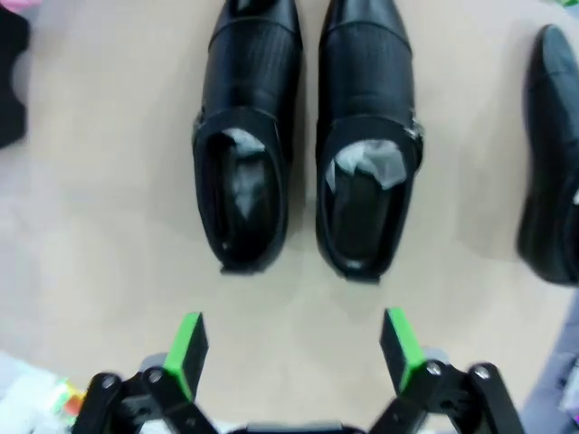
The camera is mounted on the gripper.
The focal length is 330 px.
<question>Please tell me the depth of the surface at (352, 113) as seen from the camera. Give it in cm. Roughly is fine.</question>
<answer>Around 21 cm.</answer>
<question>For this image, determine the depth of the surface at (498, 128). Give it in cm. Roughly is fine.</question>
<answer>Maybe 28 cm.</answer>
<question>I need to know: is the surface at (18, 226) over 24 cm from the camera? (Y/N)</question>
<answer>Y</answer>
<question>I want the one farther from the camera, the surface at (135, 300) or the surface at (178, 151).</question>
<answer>The surface at (135, 300) is deeper.</answer>
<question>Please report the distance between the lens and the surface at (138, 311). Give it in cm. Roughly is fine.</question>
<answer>Around 37 cm.</answer>
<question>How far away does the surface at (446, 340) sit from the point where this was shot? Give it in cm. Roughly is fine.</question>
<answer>Approximately 35 cm.</answer>
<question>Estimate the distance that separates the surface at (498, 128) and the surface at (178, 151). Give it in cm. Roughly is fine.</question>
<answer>Roughly 33 cm in a straight line.</answer>
